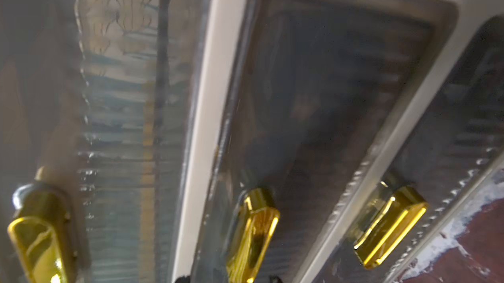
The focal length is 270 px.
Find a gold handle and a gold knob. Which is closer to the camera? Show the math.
Gold handle: at (257, 217), depth ≈ 10.2 cm
Gold knob: at (395, 216), depth ≈ 12.5 cm
Depths: 10.2 < 12.5
Closer: gold handle
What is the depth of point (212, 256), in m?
0.12
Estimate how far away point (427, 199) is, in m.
0.14
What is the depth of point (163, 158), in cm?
8.7
